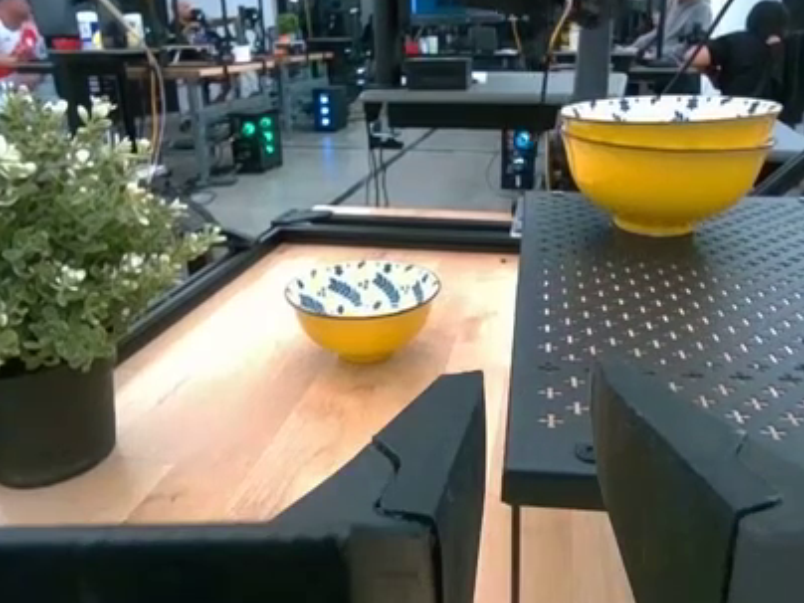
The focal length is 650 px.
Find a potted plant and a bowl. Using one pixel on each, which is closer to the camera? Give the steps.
Potted plant: at (8, 249), depth ≈ 28.9 cm
Bowl: at (375, 319), depth ≈ 46.8 cm
Depths: 28.9 < 46.8
Closer to the camera: potted plant
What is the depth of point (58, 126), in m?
0.312
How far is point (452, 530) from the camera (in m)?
0.066
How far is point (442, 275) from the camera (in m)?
0.680
